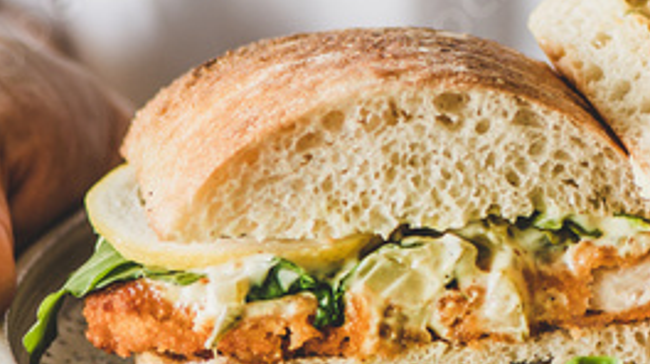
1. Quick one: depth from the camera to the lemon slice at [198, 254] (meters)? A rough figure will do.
It's 0.46 m away.
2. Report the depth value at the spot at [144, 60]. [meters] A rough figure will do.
0.60 m from the camera.
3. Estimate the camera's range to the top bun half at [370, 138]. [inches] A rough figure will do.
That's 19 in.
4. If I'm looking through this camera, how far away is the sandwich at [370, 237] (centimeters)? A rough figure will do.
It's about 49 cm away.
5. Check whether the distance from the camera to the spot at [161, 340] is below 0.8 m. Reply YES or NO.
YES.
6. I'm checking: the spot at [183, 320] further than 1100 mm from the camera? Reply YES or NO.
NO.
